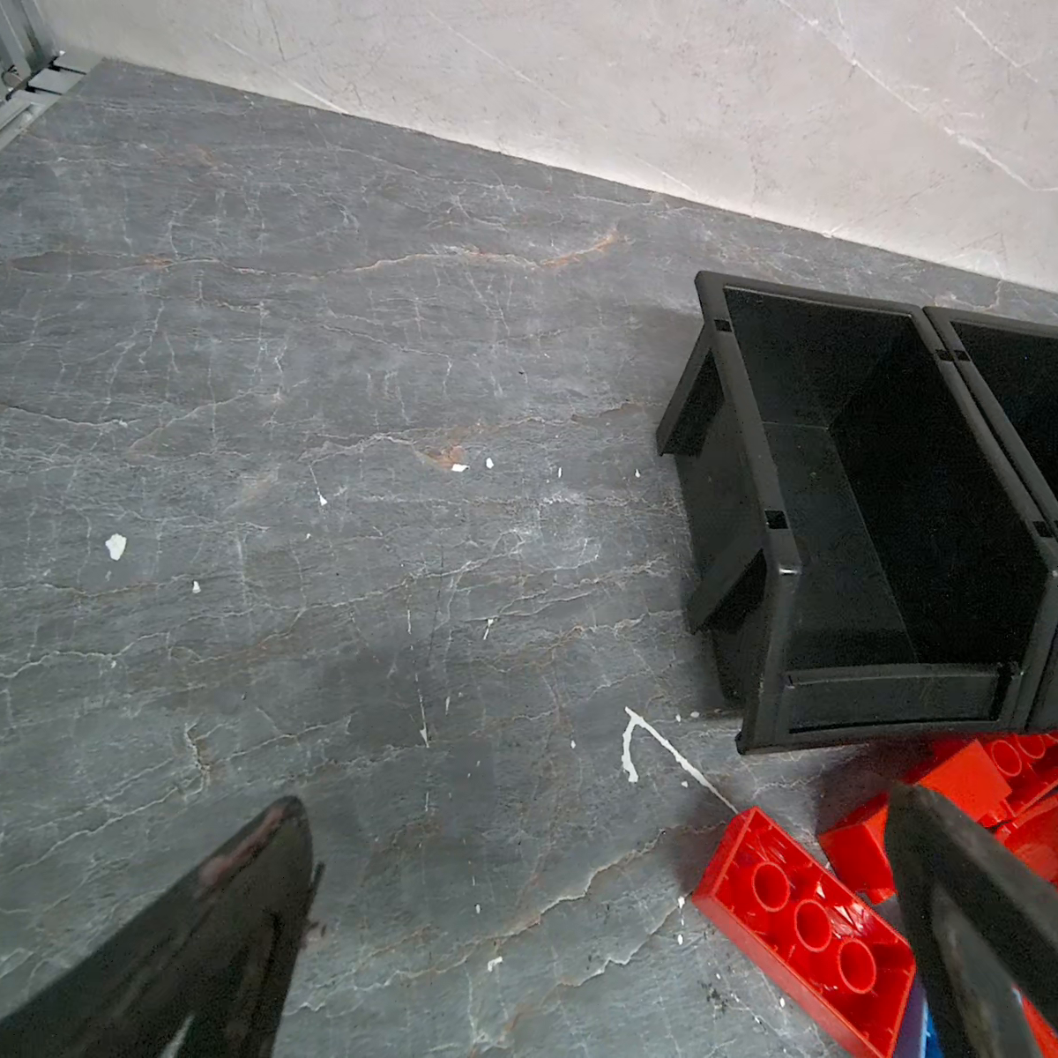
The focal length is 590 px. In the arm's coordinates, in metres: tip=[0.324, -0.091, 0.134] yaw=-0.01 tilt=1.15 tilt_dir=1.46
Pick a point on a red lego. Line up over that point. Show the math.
Red lego: pixel (801, 924)
Spot straight below the gripper: (518, 929)
Offset right in the image ~ 0.092 m
Offset up in the image ~ 0.002 m
Image right, in the arm's axes = (cos(yaw), sin(yaw)) = (cos(-0.01), sin(-0.01)) = (1.000, -0.010)
Image up, in the arm's axes = (-sin(yaw), cos(yaw)) = (0.010, 1.000)
Move = offset right * image right + offset up * image up = 0.092 * (1.000, -0.010) + 0.002 * (0.010, 1.000) = (0.092, 0.001) m
Target = tip + move = (0.324, -0.091) + (0.092, 0.001) = (0.416, -0.090) m
Distance to move = sqrt(0.092**2 + 0.001**2) = 0.092 m
Lined up before moving (within 0.02 m)? 0.092 >= 0.02, so no
